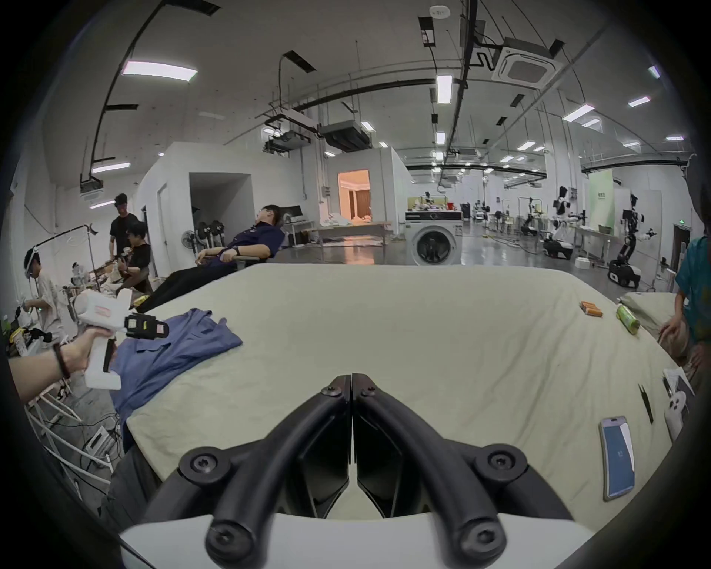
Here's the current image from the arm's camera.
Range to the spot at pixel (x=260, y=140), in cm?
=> 534.2 cm.
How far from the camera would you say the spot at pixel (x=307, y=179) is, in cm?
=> 646.7 cm.
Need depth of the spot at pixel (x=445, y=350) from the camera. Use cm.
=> 41.1 cm.
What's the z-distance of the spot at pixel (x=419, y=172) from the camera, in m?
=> 7.227 m.
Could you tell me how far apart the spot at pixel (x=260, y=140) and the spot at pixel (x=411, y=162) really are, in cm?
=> 566.8 cm.
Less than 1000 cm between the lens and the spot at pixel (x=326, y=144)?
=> Yes.
